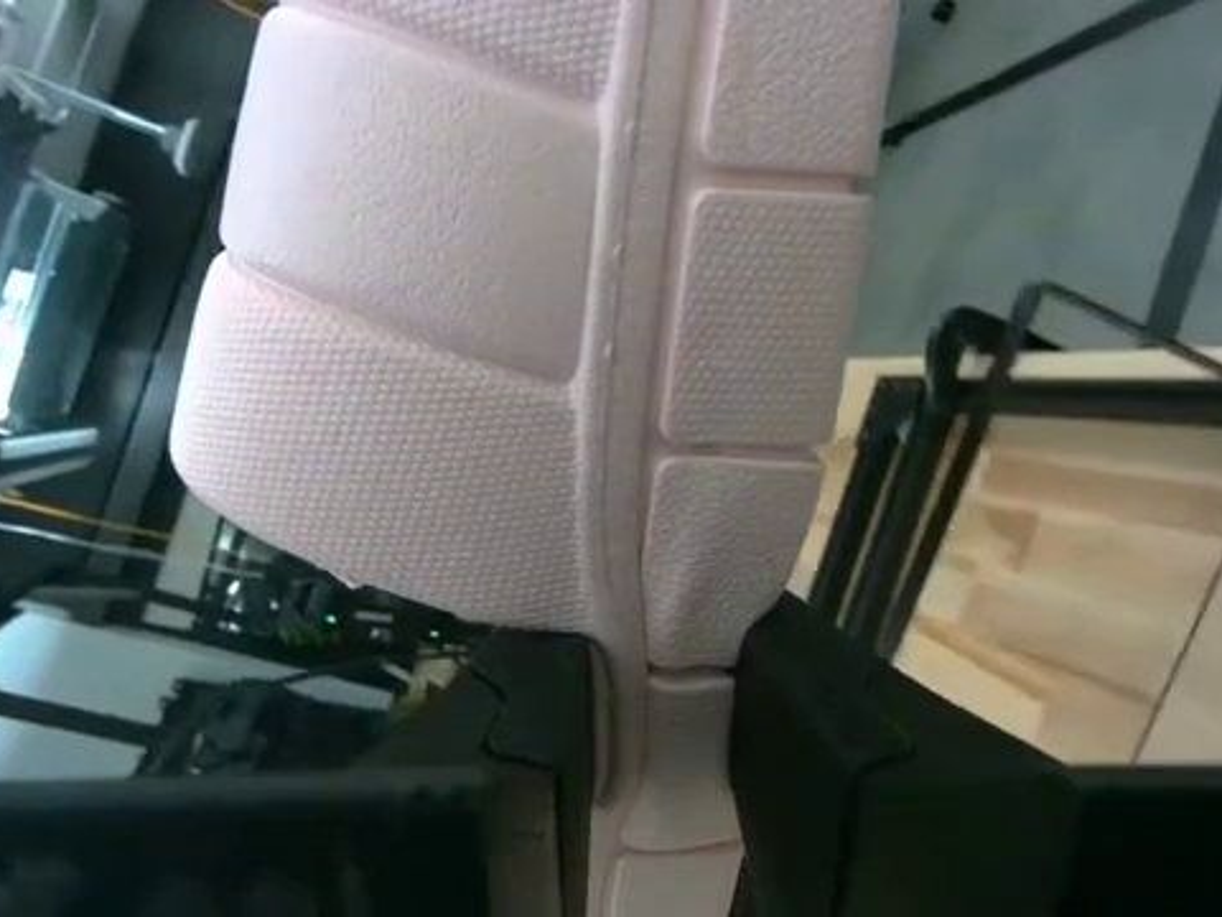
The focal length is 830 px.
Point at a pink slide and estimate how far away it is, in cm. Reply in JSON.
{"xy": [510, 383], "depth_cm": 7.9}
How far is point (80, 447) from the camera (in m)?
3.591
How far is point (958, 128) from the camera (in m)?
2.197
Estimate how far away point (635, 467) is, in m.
0.080
